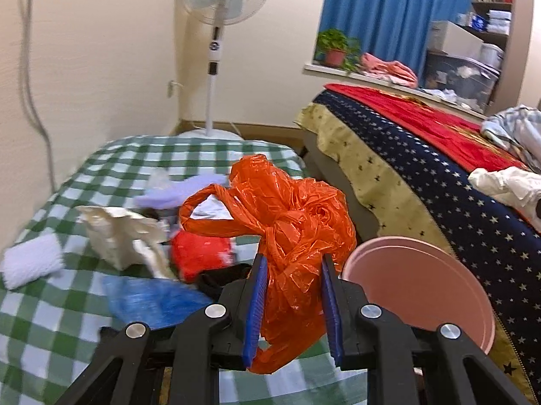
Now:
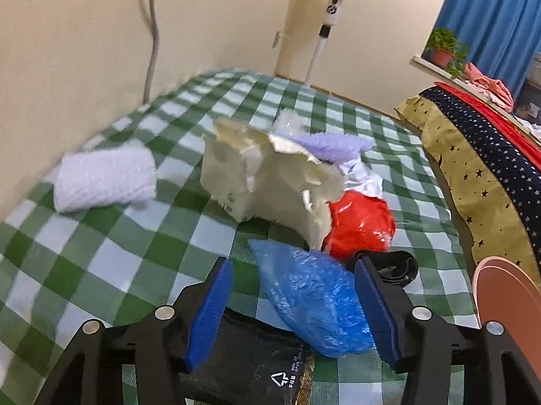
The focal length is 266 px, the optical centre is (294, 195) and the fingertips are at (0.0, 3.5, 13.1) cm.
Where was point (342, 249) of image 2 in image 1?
[190, 273]
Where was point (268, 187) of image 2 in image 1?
[127, 242]
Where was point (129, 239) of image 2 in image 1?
[53, 298]
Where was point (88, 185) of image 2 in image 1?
[23, 268]
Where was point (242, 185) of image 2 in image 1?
[108, 245]
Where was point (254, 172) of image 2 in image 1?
[110, 235]
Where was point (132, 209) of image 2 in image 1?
[52, 278]
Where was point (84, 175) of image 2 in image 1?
[20, 262]
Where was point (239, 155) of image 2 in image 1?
[94, 227]
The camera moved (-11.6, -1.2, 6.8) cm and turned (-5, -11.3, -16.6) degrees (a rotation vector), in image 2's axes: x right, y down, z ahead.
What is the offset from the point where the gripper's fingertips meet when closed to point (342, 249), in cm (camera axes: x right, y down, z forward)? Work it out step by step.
Same point in image 1: (190, 273)
Lens distortion: too large to triangulate
Depth by eye ≈ 22.2 cm
Right of the camera = (x - centre x) × depth / focal length = (342 - 294) × 22.2 / 266 = 4.0 cm
Down from the camera = (y - centre y) × depth / focal length = (249 - 195) × 22.2 / 266 = 4.5 cm
Offset = (right, down, depth) - fingertips = (4.0, 4.5, 22.2) - (0.0, 3.5, 13.1) = (4.0, 1.0, 9.1) cm
If I closed now, would that point be between the fingertips? no
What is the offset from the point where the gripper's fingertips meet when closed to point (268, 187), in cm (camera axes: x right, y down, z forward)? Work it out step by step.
Same point in image 1: (127, 242)
Lens distortion: too large to triangulate
Depth by eye ≈ 19.8 cm
Right of the camera = (x - centre x) × depth / focal length = (268 - 294) × 19.8 / 266 = -1.9 cm
Down from the camera = (y - centre y) × depth / focal length = (187 - 195) × 19.8 / 266 = -0.6 cm
Offset = (right, down, depth) - fingertips = (-1.9, -0.6, 19.8) - (0.0, 3.5, 13.1) = (-1.9, -4.1, 6.7) cm
If I closed now, would that point be between the fingertips? no
